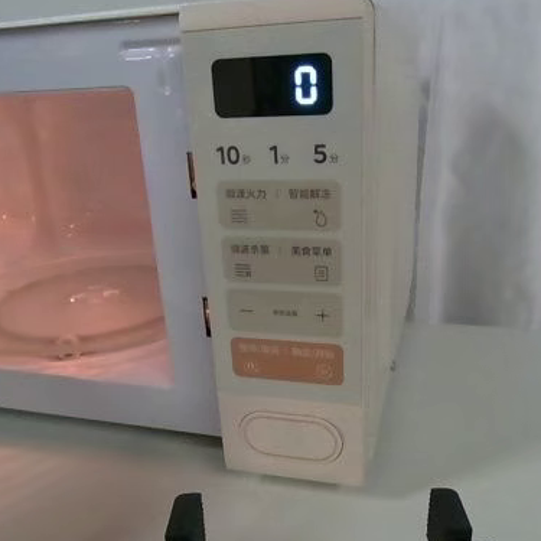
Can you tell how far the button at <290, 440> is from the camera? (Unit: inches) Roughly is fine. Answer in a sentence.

The distance from the camera to the button at <290, 440> is 12 in.

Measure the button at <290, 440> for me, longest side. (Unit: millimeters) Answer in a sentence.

At its longest, the button at <290, 440> measures roughly 56 mm.

